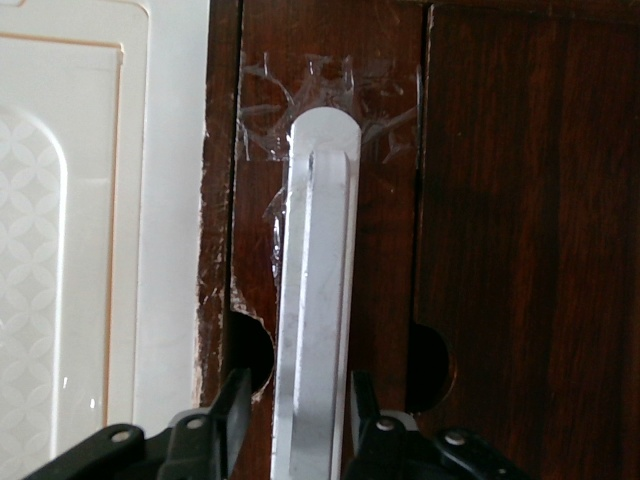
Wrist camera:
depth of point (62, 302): 0.17 metres
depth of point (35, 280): 0.17 metres
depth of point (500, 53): 0.17 metres
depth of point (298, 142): 0.16 metres
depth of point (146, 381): 0.17 metres
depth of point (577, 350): 0.18 metres
